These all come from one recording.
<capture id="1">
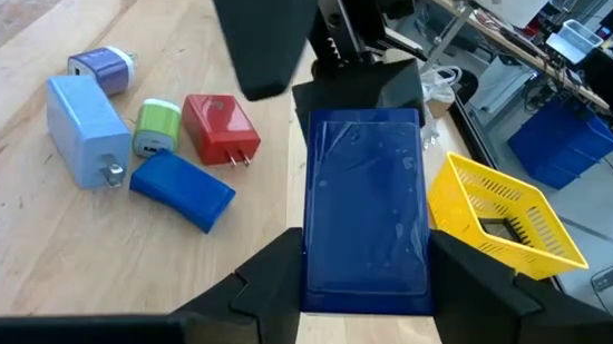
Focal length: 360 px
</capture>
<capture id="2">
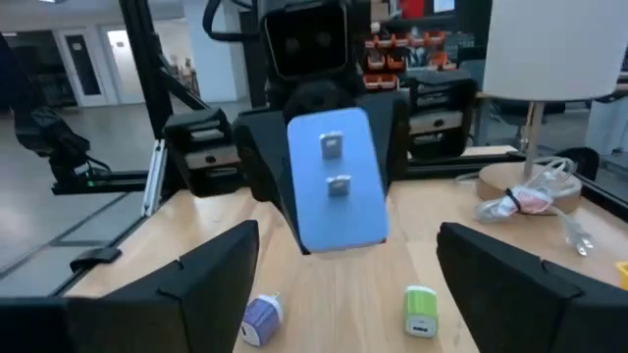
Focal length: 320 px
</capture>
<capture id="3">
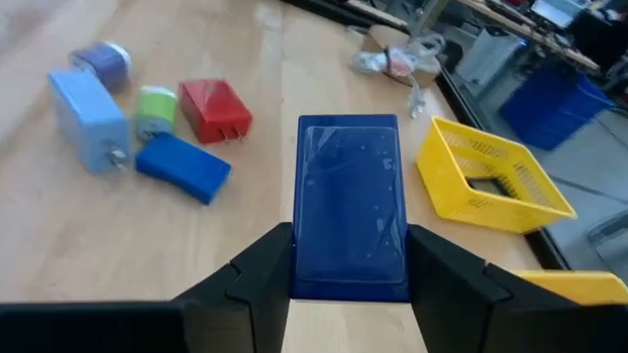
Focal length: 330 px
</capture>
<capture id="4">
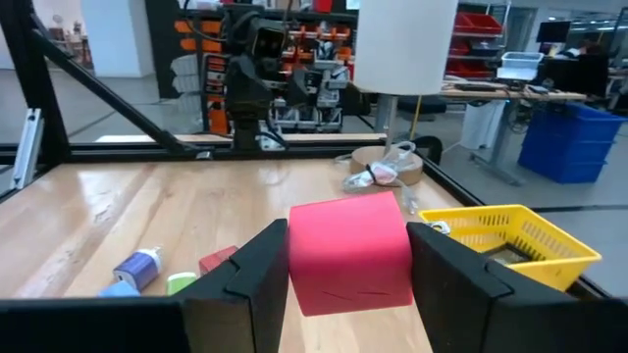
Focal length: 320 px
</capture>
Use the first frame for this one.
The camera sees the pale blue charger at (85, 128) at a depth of 21.4 centimetres.
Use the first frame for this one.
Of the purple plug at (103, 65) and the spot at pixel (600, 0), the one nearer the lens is the purple plug at (103, 65).
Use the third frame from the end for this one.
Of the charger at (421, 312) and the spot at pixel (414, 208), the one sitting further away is the spot at pixel (414, 208).
